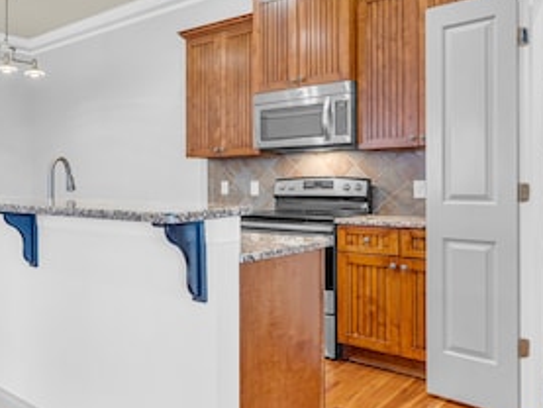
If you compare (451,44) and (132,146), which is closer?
(451,44)

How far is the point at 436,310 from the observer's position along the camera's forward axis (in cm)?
316

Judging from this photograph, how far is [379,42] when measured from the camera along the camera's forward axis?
12.5ft

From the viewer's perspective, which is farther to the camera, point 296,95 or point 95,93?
point 95,93

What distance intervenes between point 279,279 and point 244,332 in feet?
0.84

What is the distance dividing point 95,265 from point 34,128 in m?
5.36

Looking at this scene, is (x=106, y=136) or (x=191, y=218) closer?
(x=191, y=218)

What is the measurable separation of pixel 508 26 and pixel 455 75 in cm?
31

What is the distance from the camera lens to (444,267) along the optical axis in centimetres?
313

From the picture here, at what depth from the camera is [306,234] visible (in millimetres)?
3774

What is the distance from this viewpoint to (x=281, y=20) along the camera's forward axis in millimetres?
4141

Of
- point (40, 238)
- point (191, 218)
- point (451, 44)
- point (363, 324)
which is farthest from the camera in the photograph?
point (363, 324)

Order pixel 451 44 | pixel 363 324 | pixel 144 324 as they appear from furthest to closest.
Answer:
pixel 363 324, pixel 451 44, pixel 144 324

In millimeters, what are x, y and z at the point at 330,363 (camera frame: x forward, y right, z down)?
(3669, 327, 1016)

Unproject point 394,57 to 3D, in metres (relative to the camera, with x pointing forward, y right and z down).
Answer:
(3.76, 0.75, -0.95)

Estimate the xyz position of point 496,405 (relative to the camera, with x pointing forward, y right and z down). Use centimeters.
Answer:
(300, 104, 97)

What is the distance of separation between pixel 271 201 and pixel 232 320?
2990mm

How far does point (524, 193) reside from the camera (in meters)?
2.90

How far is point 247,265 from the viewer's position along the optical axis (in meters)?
1.84

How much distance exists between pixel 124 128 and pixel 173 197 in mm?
1024

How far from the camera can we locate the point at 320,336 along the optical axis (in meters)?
2.28

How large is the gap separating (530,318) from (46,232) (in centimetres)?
233

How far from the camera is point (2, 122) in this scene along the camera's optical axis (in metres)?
6.27
